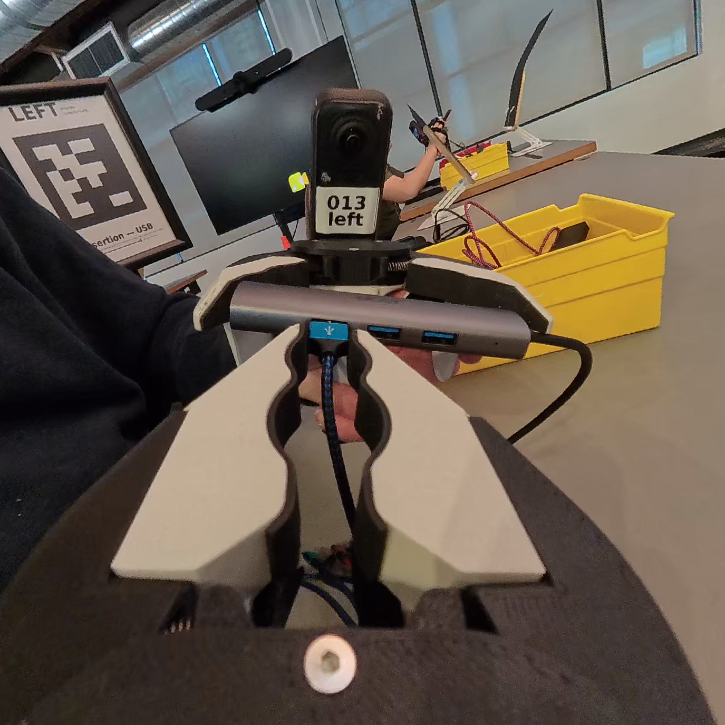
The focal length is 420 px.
[request] Find the distance between the point at (143, 152) and the camera. No need to be exact.
[reply] 77 cm, roughly.
[request] I'm trying to tell which is farther from the camera, the point at (26, 153) or the point at (169, 83).
[reply] My answer is the point at (169, 83).
[request] What's nearer the camera in this picture, the point at (379, 304) or the point at (52, 192)?
[reply] Going with the point at (379, 304).
[request] Give the depth of the point at (191, 163) relative to the camera. No need to be exact.
[reply] The depth is 381 cm.
[request] how about the point at (569, 36), is it farther than 200 cm from the camera
(yes/no)
[reply] Yes
